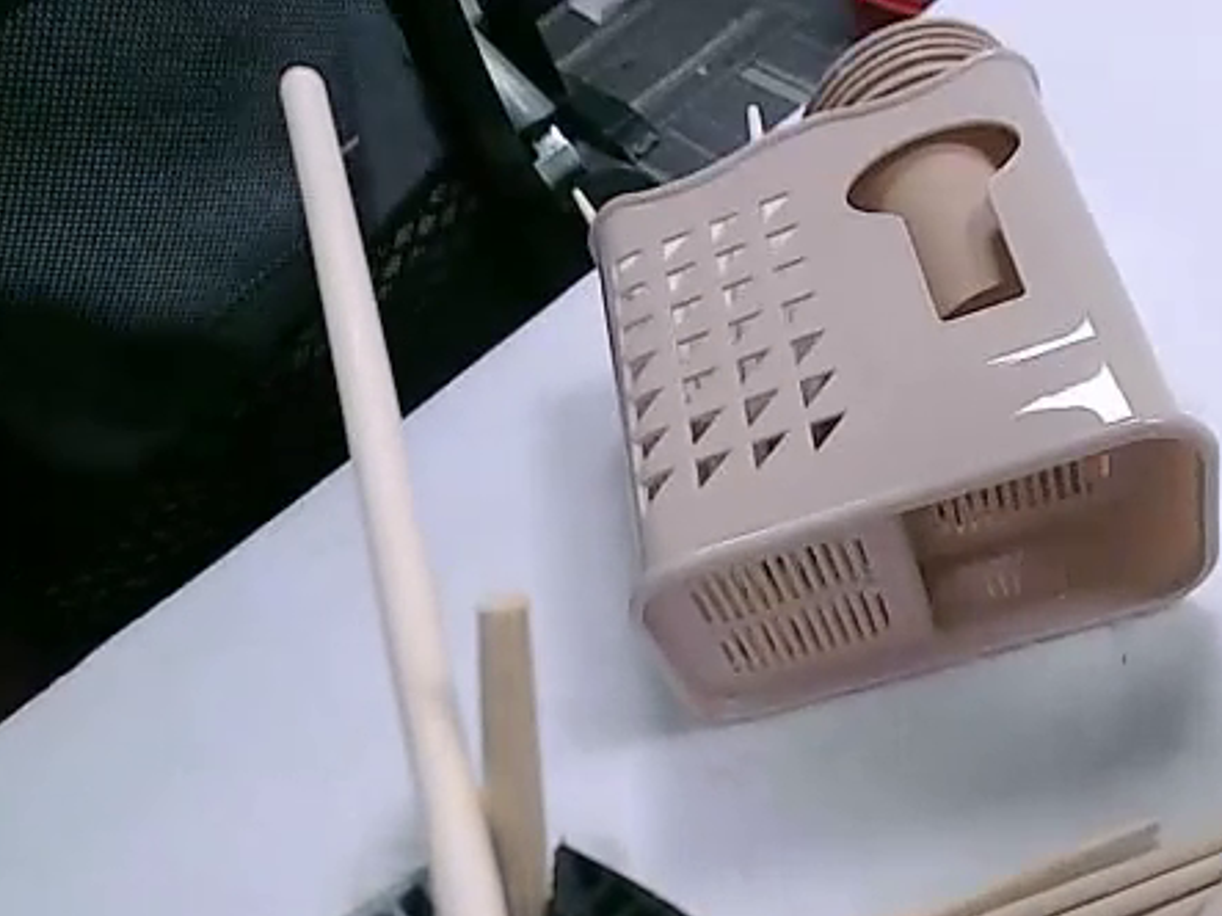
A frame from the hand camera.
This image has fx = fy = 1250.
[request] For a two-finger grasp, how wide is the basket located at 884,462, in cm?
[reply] 12.3
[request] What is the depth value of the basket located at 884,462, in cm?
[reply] 28.8
